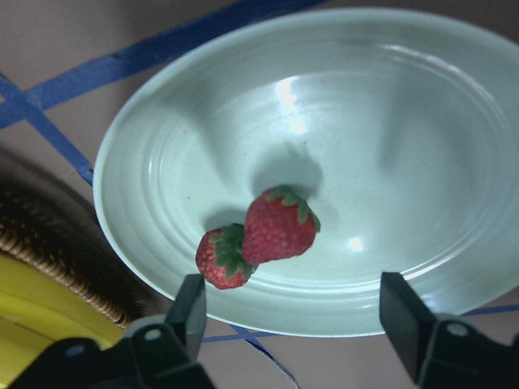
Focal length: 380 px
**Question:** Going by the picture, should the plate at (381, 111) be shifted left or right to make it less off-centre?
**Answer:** Left

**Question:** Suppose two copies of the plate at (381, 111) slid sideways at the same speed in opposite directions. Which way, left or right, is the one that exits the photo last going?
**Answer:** Left

